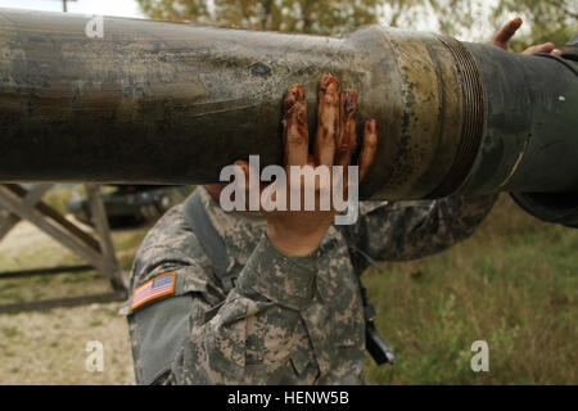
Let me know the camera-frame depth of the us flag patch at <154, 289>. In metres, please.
1.011
